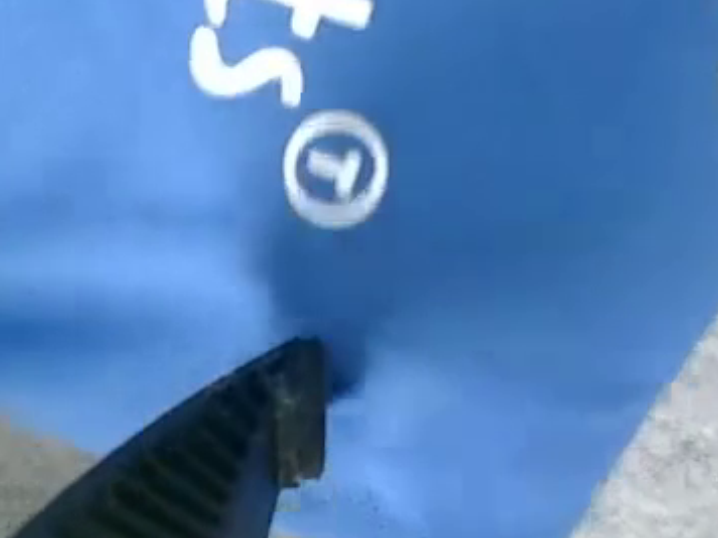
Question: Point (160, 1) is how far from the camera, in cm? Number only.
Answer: 13.0

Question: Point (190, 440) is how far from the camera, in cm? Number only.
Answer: 10.9

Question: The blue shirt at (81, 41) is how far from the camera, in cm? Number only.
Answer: 13.3

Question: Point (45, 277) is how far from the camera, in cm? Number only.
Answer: 15.2

